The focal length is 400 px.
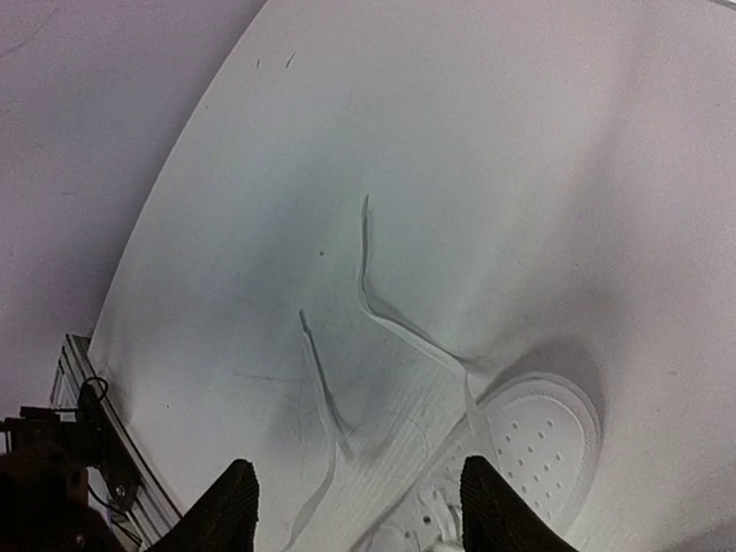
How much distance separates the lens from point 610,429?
20.0 centimetres

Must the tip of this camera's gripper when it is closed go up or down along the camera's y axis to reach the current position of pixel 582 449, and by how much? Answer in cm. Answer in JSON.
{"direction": "down", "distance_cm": 3.8}

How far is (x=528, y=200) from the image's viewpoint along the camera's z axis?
26.0cm

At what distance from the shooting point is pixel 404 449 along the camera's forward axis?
0.263 meters

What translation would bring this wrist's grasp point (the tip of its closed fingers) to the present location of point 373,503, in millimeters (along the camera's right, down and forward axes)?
(8, 118, 170)

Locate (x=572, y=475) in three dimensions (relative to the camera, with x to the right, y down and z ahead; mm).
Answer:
(110, 103, 167)

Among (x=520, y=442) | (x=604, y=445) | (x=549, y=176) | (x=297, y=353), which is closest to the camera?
(x=520, y=442)

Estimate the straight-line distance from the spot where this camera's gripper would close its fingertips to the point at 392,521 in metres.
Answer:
0.130

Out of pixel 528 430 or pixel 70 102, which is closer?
pixel 528 430

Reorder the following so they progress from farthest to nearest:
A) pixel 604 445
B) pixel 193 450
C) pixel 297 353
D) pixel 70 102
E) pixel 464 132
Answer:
pixel 70 102 > pixel 193 450 > pixel 297 353 > pixel 464 132 > pixel 604 445

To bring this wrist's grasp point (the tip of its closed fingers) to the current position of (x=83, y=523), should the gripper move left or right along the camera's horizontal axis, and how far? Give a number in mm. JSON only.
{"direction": "left", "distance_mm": 131}

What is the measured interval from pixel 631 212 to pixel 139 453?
0.566 m

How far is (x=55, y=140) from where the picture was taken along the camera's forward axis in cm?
40.4

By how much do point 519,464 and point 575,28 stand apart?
34.1 centimetres

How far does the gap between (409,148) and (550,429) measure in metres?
0.239

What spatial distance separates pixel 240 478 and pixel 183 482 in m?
0.375

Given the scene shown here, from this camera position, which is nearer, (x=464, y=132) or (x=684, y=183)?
(x=684, y=183)

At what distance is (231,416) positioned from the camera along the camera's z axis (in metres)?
0.350

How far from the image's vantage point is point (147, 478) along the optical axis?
15.16 inches

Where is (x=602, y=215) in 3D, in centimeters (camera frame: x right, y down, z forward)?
(16.3, -4.1, 23.1)

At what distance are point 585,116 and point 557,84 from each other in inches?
1.53

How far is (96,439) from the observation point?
41.1 cm

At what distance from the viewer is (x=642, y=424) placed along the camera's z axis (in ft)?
0.623

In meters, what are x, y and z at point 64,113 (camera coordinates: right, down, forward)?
(-0.397, -0.220, 0.401)

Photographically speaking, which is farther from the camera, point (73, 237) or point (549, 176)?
point (73, 237)

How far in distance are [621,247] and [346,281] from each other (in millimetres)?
208

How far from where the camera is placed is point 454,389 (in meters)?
0.256
